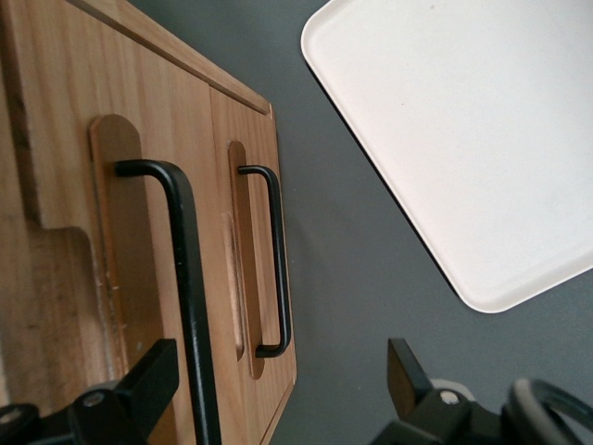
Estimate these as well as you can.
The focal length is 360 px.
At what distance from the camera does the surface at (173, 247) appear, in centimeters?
15.4cm
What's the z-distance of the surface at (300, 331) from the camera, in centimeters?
44.5cm
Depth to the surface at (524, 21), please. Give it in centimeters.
34.9cm
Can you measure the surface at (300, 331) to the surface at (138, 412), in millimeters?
349mm
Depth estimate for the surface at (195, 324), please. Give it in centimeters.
15.9cm
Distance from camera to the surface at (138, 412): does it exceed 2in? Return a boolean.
true
